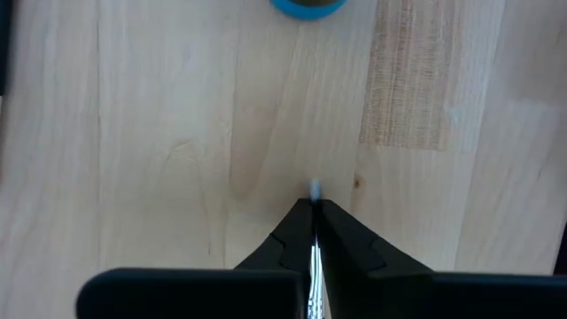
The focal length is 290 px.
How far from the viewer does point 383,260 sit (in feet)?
0.20

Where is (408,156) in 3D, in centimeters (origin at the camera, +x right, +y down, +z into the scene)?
(3.9, -0.2, 9.1)

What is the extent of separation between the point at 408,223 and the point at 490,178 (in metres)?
0.03

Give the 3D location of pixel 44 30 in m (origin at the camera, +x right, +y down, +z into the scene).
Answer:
(-0.068, -0.037, 0.079)

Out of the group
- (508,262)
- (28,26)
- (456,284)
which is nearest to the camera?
(456,284)

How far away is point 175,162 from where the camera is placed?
0.291ft

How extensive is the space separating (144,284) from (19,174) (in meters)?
0.08

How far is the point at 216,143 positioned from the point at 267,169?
0.02m

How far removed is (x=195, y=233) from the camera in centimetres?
9.4

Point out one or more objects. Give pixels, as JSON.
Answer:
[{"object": "thin paintbrush", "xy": [315, 257]}]

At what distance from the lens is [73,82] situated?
8.3 cm

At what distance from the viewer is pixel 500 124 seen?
0.09 meters

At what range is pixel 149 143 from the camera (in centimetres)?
8.7

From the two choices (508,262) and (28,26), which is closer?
(28,26)

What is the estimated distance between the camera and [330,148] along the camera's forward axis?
0.293 feet

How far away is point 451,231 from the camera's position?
0.319 ft

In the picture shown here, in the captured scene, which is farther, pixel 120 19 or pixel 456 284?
pixel 120 19
